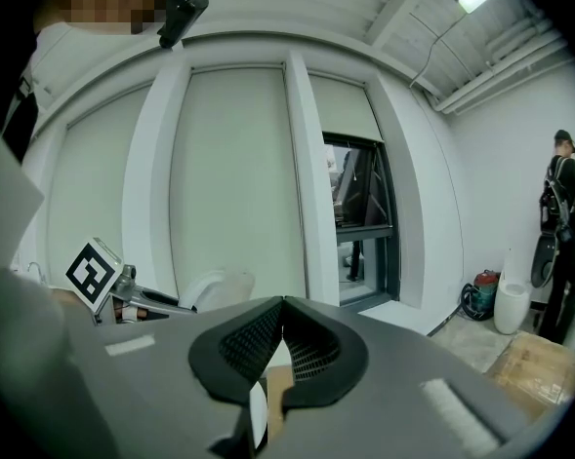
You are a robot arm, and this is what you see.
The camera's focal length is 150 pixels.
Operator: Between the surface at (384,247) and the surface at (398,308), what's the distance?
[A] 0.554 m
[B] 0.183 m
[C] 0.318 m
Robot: A
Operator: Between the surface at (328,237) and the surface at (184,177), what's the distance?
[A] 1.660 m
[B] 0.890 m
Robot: B
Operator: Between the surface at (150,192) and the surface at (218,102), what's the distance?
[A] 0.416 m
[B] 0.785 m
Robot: B
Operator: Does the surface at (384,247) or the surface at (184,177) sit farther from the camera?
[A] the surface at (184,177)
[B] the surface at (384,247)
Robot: B
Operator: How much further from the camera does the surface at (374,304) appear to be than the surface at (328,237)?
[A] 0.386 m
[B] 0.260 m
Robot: A
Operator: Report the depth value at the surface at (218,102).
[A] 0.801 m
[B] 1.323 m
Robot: A
